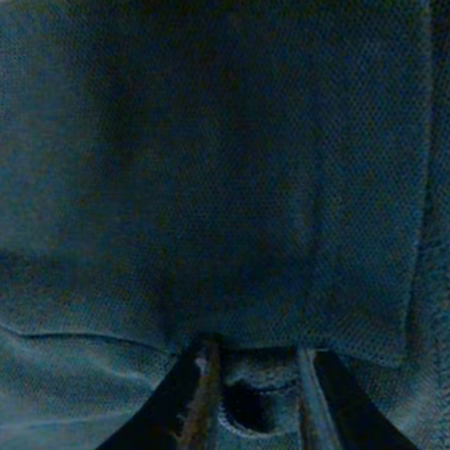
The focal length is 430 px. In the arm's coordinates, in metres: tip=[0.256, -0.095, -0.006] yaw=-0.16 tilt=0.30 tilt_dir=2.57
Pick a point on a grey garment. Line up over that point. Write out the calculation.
Grey garment: at (164, 156)
Going straight down, the gripper lands at: (255, 366)
Gap right in the picture ~ -0.022 m
Gap up in the picture ~ 0.045 m
Picture right, in the arm's axes = (cos(yaw), sin(yaw)) = (cos(-0.16), sin(-0.16)) = (0.987, -0.159)
Picture up, in the arm's axes = (-sin(yaw), cos(yaw)) = (0.159, 0.987)
Move = gap right * picture right + gap up * picture up = -0.022 * (0.987, -0.159) + 0.045 * (0.159, 0.987) = (-0.015, 0.048) m
Goal = tip + move = (0.256, -0.095) + (-0.015, 0.048) = (0.241, -0.047) m
Length of the move = sqrt((-0.015)**2 + 0.048**2) = 0.050 m
Lined up already (within 0.02 m)? 0.050 >= 0.02, so no
